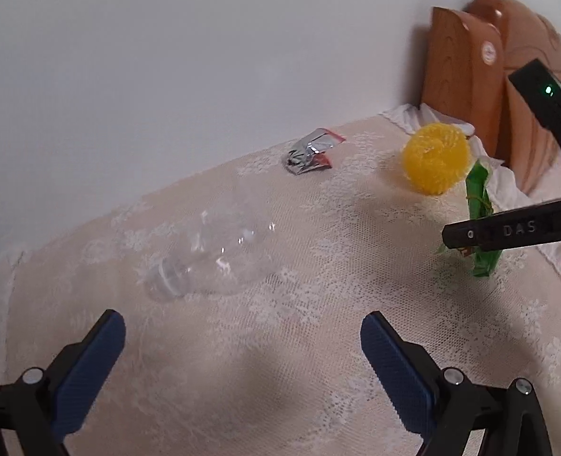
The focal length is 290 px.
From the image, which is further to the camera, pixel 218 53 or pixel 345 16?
pixel 345 16

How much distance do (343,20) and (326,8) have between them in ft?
0.10

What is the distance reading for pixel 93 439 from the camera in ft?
0.45

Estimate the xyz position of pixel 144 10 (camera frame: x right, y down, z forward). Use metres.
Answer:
(-0.117, -0.205, 0.193)

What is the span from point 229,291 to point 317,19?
1.018ft

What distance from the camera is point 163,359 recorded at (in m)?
0.19

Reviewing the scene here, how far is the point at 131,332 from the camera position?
201 millimetres

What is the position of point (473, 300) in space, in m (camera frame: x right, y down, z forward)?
(0.169, 0.060, 0.206)

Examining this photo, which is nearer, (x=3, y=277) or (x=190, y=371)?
(x=190, y=371)

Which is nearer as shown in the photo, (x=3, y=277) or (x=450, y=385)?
(x=450, y=385)

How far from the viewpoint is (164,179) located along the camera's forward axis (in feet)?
1.03

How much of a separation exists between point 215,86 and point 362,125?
21.8cm

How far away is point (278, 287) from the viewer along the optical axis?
22.8 centimetres

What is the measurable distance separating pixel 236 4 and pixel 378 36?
20.2 cm

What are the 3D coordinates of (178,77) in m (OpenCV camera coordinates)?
(-0.098, -0.154, 0.253)

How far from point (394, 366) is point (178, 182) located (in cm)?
30.3

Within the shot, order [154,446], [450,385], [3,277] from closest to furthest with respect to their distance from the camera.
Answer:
[450,385], [154,446], [3,277]

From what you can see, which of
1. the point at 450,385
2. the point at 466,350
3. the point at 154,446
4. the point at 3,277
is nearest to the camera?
the point at 450,385

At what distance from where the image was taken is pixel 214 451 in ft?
0.47

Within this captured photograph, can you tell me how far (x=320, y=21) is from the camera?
0.912ft

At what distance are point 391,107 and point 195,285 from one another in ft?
1.29

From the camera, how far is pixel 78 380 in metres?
0.06

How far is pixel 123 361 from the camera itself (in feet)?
0.60
